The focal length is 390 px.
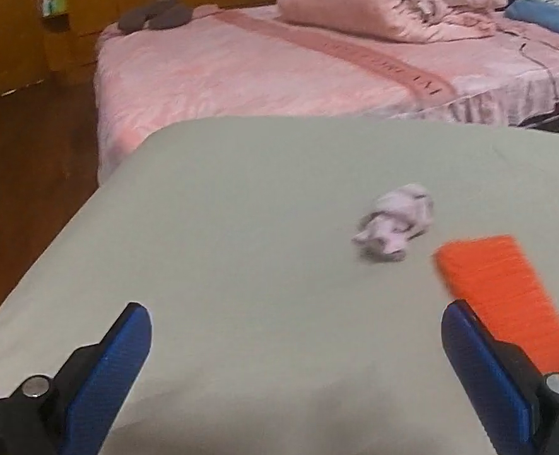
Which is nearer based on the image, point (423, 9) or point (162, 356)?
point (162, 356)

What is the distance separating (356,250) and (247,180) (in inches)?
5.26

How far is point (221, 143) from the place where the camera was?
0.423 m

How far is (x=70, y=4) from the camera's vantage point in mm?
2273

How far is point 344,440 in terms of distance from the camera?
0.569ft

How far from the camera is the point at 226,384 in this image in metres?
0.203

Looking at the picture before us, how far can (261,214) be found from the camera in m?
0.323

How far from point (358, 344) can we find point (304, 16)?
4.372ft

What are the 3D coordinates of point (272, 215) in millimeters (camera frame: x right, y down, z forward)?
(-6, -10, 320)

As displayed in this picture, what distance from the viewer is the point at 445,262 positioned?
0.837 feet

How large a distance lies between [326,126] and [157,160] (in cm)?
19.7

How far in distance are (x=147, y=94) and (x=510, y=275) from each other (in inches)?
29.18

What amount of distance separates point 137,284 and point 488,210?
0.295 m

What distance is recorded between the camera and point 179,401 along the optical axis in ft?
0.639

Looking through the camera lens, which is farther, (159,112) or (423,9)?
(423,9)

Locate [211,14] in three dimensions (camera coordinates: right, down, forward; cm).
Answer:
(-35.7, -106.5, 172.2)

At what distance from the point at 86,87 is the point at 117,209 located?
285.8 centimetres

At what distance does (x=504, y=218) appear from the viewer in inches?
11.71

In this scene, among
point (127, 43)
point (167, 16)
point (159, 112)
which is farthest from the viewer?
point (167, 16)

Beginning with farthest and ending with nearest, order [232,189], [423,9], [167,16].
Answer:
[167,16] > [423,9] > [232,189]

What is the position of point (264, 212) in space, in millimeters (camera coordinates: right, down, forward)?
(-13, -12, 324)

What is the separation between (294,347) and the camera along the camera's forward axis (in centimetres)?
22.1
